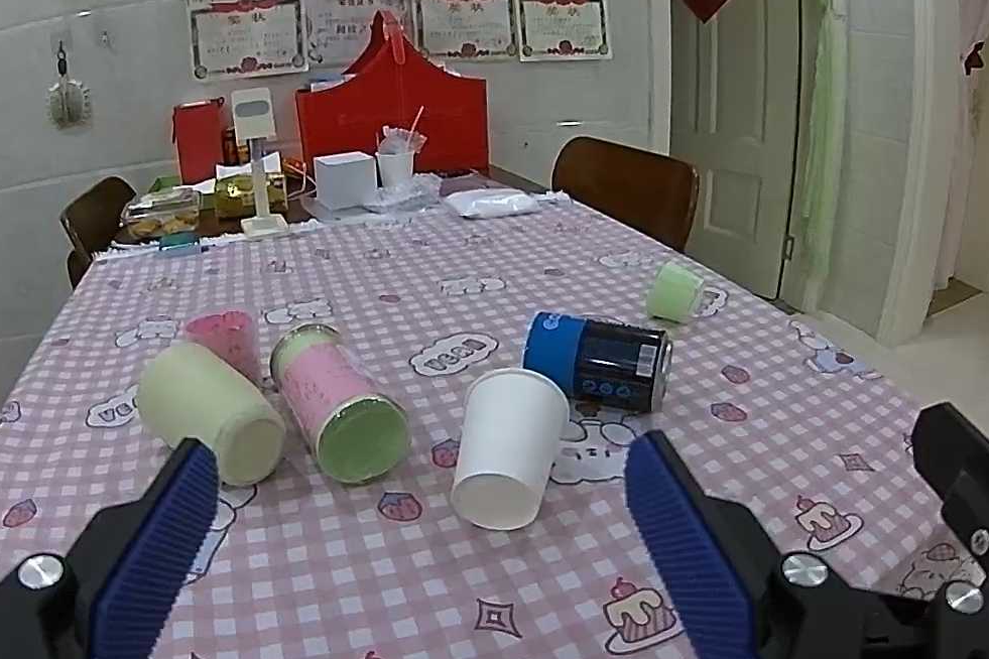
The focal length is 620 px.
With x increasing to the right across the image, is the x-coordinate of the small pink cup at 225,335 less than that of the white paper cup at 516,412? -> Yes
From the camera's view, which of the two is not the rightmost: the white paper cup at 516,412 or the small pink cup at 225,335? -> The small pink cup
